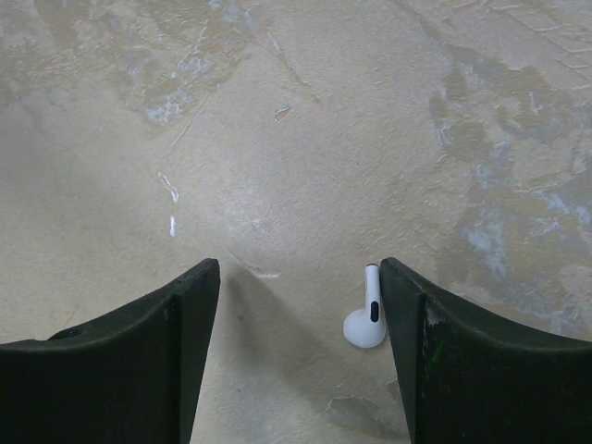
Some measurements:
Question: For alignment with the white earbud at (364, 326), is a rightward move of the end effector required?
Options: No | Yes
Answer: Yes

Question: Please report the distance between the lens and the white earbud at (364, 326).
Options: 15.2 centimeters | 7.0 centimeters
Answer: 15.2 centimeters

